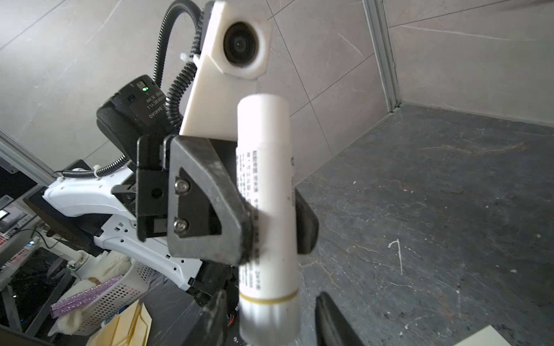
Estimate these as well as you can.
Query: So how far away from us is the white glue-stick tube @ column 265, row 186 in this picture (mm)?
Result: 78mm, roughly.
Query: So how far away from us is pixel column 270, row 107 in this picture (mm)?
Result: 83mm, roughly.
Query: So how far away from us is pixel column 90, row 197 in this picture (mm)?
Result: 305mm, roughly.
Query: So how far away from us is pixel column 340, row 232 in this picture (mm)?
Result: 511mm, roughly.
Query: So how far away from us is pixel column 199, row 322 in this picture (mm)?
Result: 71mm, roughly.
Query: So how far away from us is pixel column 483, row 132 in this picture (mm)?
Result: 510mm, roughly.
